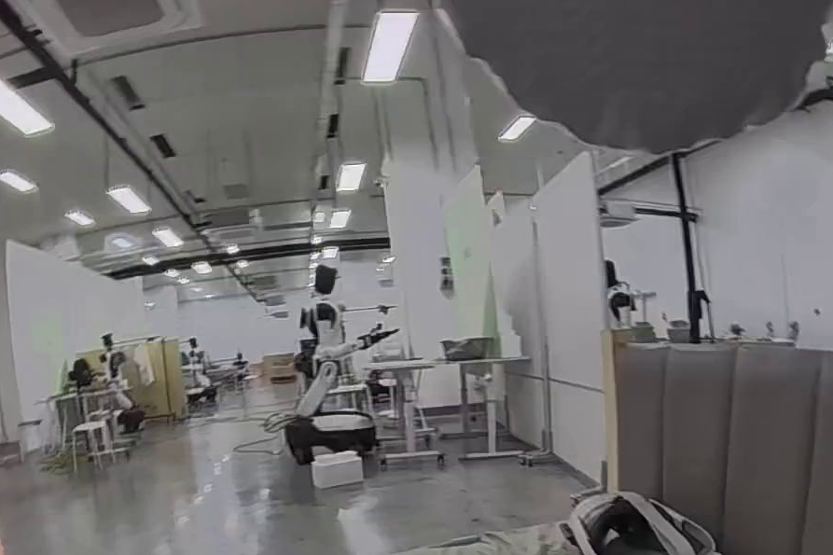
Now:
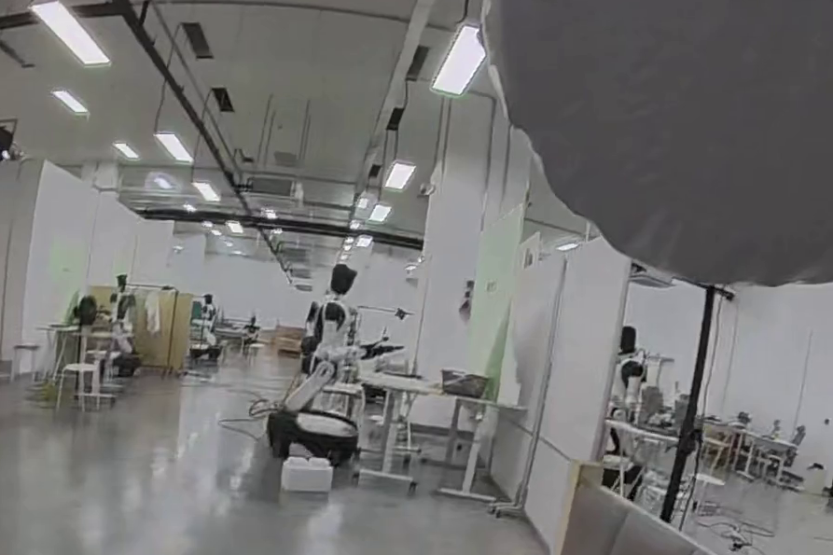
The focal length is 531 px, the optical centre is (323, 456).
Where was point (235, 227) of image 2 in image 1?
[202, 268]
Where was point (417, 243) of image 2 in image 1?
[382, 242]
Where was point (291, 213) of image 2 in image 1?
[253, 241]
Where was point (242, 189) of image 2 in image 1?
[201, 228]
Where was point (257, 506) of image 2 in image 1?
[295, 508]
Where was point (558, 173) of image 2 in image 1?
[519, 86]
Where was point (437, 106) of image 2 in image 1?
[371, 101]
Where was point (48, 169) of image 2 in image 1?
[11, 248]
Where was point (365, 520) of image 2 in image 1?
[403, 497]
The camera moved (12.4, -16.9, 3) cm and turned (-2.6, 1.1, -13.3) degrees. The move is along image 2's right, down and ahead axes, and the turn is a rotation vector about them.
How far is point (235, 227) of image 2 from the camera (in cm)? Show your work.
In image 1: (202, 268)
Lens distortion: too large to triangulate
Depth ≈ 680.8 cm
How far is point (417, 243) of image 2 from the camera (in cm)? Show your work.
In image 1: (382, 242)
Lens distortion: too large to triangulate
Depth ≈ 653.7 cm
